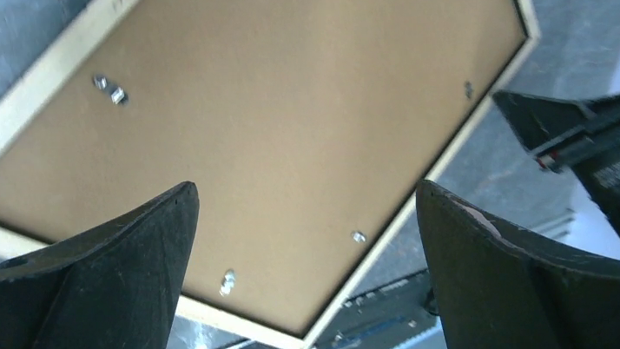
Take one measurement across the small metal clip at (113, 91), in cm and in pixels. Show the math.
Actual span ≈ 2.3 cm
Edge pixels: (96, 75), (125, 103)
Span in pixels = √((125 - 96)² + (103 - 75)²) = 40 px
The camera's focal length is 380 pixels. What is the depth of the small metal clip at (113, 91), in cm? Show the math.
Depth = focal length · actual span / span in pixels = 380 · 2.3 / 40 = 21.8 cm
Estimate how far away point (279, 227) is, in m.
0.327
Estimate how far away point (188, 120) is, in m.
0.258
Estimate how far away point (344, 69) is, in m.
0.310
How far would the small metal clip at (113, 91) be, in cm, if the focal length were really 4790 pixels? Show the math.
Depth = focal length · actual span / span in pixels = 4790 · 2.3 / 40 = 275.4 cm
